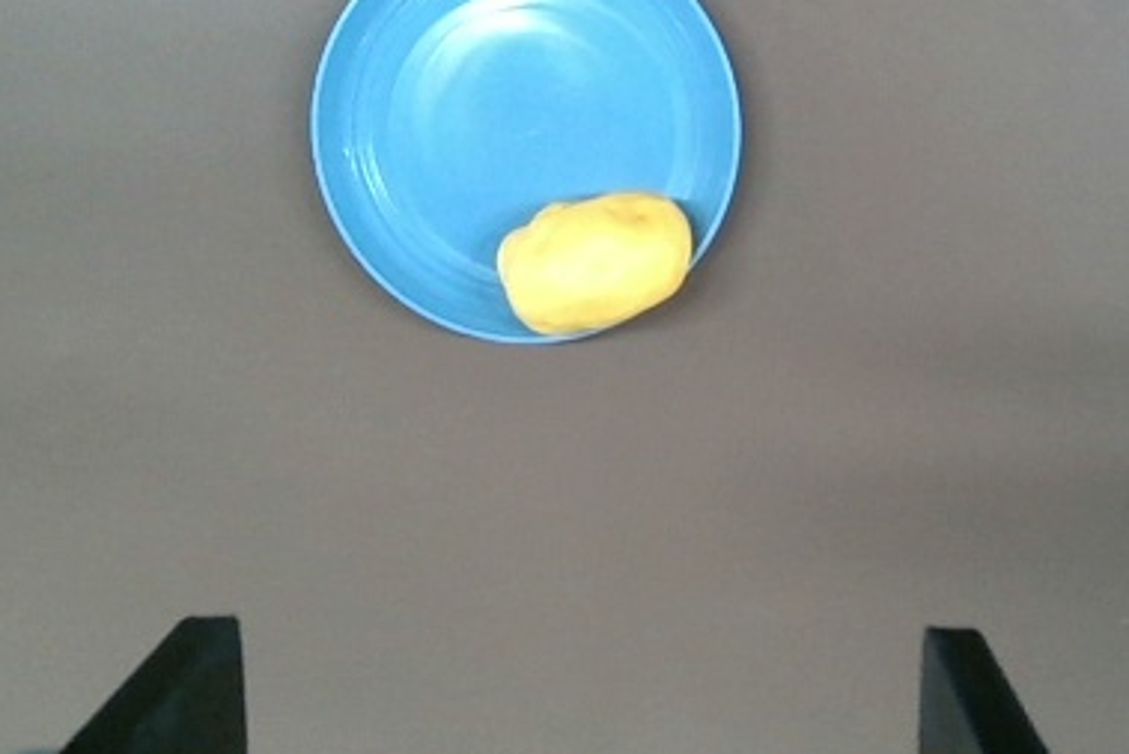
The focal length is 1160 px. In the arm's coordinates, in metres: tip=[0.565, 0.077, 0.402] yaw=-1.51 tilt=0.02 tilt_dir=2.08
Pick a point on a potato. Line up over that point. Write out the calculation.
Potato: pixel (597, 260)
Spot straight below the gripper: (649, 263)
Offset right in the image ≈ -0.023 m
Offset up in the image ≈ 0.002 m
Image right, in the arm's axes = (cos(yaw), sin(yaw)) = (cos(-1.51), sin(-1.51)) = (0.061, -0.998)
Image up, in the arm's axes = (-sin(yaw), cos(yaw)) = (0.998, 0.061)
Move = offset right · image right + offset up · image up = -0.023 · (0.061, -0.998) + 0.002 · (0.998, 0.061) = (0.001, 0.023) m
New position = tip + move = (0.565, 0.077) + (0.001, 0.023) = (0.566, 0.100) m
Distance to move = √(0.001² + 0.023²) = 0.023 m
Already lined up (within 0.02 m)? 0.023 ≥ 0.02, so no
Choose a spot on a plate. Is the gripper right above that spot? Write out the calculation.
Plate: pixel (525, 61)
Spot straight below the gripper: (649, 263)
Offset right in the image ≈ -0.060 m
Offset up in the image ≈ 0.092 m
Image right, in the arm's axes = (cos(yaw), sin(yaw)) = (cos(-1.51), sin(-1.51)) = (0.061, -0.998)
Image up, in the arm's axes = (-sin(yaw), cos(yaw)) = (0.998, 0.061)
Move = offset right · image right + offset up · image up = -0.060 · (0.061, -0.998) + 0.092 · (0.998, 0.061) = (0.088, 0.065) m
New position = tip + move = (0.565, 0.077) + (0.088, 0.065) = (0.653, 0.142) m
Distance to move = √(0.088² + 0.065²) = 0.109 m
Lined up (within 0.02 m)? 0.109 ≥ 0.02, so no
